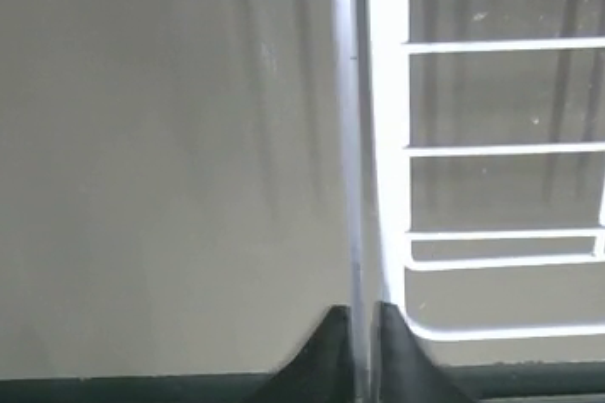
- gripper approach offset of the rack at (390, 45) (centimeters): 8.7
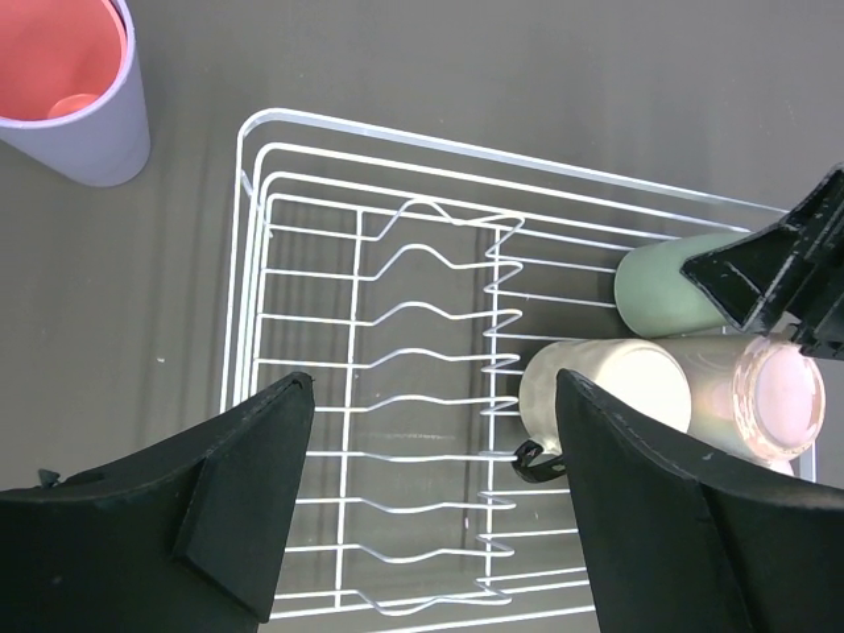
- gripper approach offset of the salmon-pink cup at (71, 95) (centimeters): 22.0
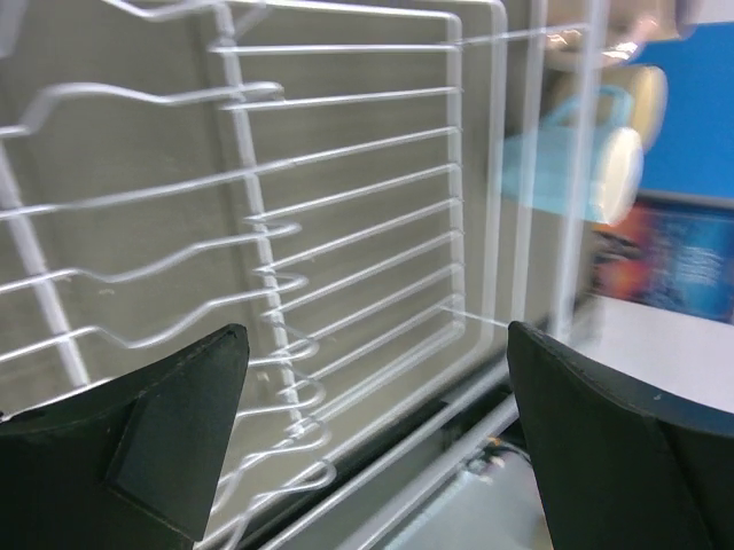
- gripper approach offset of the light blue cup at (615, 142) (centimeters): 24.0
